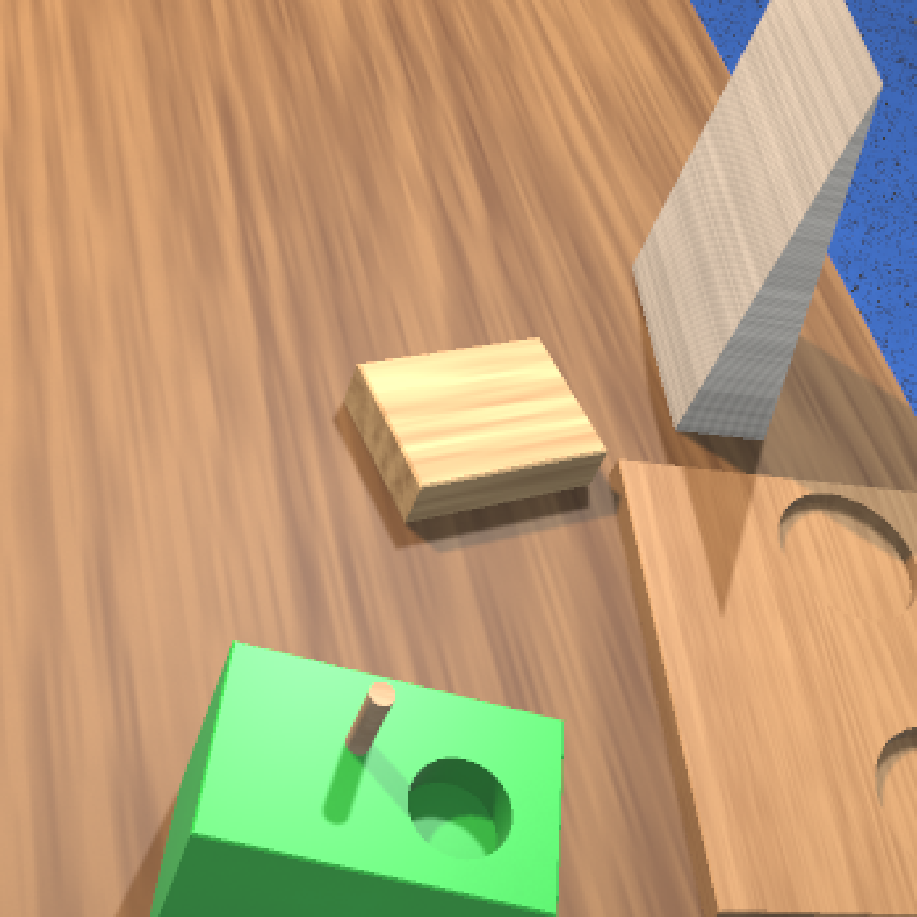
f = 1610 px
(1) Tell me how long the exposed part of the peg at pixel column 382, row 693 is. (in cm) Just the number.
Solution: 2.0
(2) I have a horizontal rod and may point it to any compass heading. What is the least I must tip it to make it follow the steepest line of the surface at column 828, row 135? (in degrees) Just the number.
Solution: 90
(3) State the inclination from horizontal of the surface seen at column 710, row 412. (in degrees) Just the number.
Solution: 90
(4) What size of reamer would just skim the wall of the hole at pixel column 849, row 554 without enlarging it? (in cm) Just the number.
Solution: 4.8
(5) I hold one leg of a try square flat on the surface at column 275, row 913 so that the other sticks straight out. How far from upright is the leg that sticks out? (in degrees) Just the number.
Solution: 90
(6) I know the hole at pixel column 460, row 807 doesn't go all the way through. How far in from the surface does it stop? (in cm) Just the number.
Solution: 1.1
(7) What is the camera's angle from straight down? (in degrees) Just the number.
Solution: 43
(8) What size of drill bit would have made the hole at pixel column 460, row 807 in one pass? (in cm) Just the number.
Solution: 2.3
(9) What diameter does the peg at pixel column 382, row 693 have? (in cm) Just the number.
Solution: 0.6
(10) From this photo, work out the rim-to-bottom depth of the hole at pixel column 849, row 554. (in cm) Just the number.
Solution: 0.5
